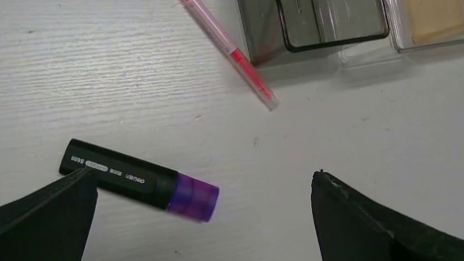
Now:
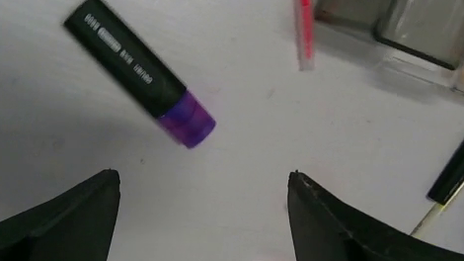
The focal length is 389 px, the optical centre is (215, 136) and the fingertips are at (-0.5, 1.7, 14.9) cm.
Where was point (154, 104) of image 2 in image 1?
[155, 197]
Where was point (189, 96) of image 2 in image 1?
[183, 177]
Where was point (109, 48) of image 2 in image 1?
[99, 171]
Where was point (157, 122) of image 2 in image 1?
[168, 212]
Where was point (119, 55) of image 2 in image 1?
[110, 172]
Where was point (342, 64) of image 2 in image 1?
[305, 87]
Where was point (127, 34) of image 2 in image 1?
[107, 154]
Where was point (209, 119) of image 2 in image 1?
[211, 187]
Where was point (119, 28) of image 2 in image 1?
[100, 153]
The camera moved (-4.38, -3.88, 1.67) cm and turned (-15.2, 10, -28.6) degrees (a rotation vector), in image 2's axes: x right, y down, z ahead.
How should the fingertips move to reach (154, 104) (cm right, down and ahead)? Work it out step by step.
In image 1: (155, 197)
Lens distortion: small
With the camera's turn undone = (155, 197) rotated by (15.2, -10, 28.6) degrees = (87, 42)
Parallax in x = 87 − 154 = -67 px
Pixels from centre = 87 − 215 = -128 px
Depth = (focal length × move right − pixels from centre × move ahead) / parallax = (389 × (-4.38) − (-128) × 1.67) / (-67) = (-1703.82 − (-213.76)) / (-67) = -1490.06 / (-67) = 22.2 cm
Right of the camera = (x − centre x) × depth / focal length = (154 − 215) × 22.2 / 389 = -3.5 cm
Down from the camera = (y − centre y) × depth / focal length = (104 − 136) × 22.2 / 389 = -1.8 cm
Offset = (right, down, depth) − fingertips = (-3.5, -1.8, 22.2) − (-0.5, 1.7, 14.9) = (-3.0, -3.5, 7.3) cm
If I closed now, would that point be between the fingertips? no
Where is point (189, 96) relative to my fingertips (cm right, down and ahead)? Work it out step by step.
In image 1: (183, 177)
Lens distortion: small
With the camera's turn undone = (183, 177) rotated by (15.2, -10, 28.6) degrees = (124, 38)
Parallax in x = 124 − 189 = -65 px
Pixels from centre = 124 − 215 = -91 px
Depth = (focal length × move right − pixels from centre × move ahead) / parallax = (389 × (-4.38) − (-91) × 1.67) / (-65) = (-1703.82 − (-151.97)) / (-65) = -1551.85 / (-65) = 23.9 cm
Right of the camera = (x − centre x) × depth / focal length = (189 − 215) × 23.9 / 389 = -1.6 cm
Down from the camera = (y − centre y) × depth / focal length = (96 − 136) × 23.9 / 389 = -2.5 cm
Offset = (right, down, depth) − fingertips = (-1.6, -2.5, 23.9) − (-0.5, 1.7, 14.9) = (-1.1, -4.2, 9.0) cm
If I closed now, would that point be between the fingertips? no
